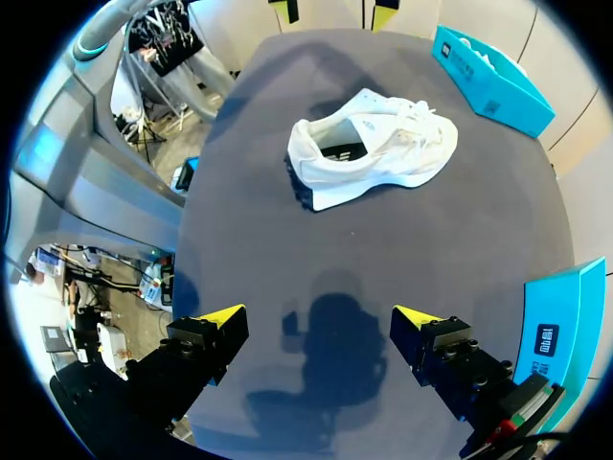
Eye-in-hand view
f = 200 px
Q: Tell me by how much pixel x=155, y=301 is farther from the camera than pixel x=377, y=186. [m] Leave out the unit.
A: 0.427
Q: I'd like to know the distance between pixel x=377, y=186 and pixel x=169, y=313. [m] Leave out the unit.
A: 1.495
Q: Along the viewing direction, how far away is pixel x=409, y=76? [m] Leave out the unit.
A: 0.367
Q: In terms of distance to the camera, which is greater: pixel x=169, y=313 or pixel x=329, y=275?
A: pixel x=169, y=313
